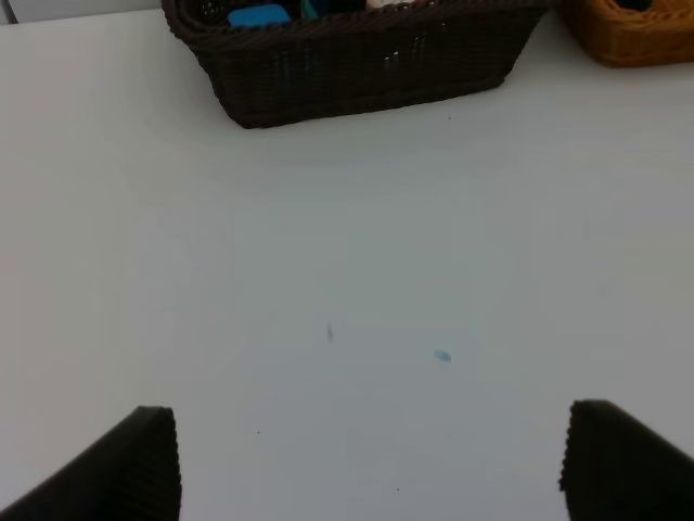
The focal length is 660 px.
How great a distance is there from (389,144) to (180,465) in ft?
1.460

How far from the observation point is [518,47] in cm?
53.1

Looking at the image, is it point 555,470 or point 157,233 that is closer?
point 555,470

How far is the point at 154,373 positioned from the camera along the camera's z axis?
1.297ft

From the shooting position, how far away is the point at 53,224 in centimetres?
47.1

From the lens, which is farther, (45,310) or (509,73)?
(509,73)

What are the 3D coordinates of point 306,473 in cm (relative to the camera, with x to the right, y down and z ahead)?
(-2.5, 11.3, 35.8)

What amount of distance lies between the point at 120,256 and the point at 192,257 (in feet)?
0.159

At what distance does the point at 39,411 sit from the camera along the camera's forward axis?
378mm

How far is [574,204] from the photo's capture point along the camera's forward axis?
1.616 feet

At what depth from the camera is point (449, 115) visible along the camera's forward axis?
56.0cm

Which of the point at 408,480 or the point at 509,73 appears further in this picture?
the point at 509,73

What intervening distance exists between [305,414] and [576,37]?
45.3 cm

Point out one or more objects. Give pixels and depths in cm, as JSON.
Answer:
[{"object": "dark brown basket", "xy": [358, 76], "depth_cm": 51.3}]

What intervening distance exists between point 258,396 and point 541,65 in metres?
0.411

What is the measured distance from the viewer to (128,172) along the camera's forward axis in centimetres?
50.7

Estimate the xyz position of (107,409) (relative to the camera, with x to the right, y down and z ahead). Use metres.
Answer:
(-0.140, 0.083, 0.380)

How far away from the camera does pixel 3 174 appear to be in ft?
1.646
